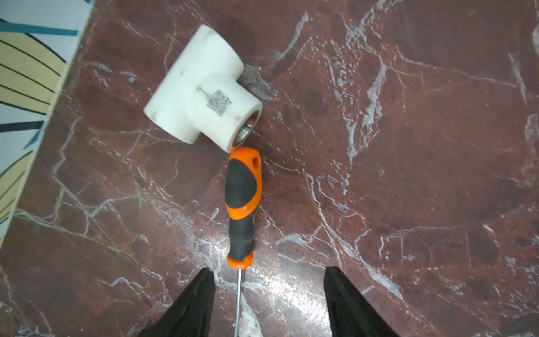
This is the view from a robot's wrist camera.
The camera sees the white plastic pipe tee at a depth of 4.2 inches.
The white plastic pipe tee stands 1.5 inches high.
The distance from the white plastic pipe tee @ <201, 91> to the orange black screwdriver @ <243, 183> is 2.2 inches.
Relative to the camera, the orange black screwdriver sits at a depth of 4.8 inches.
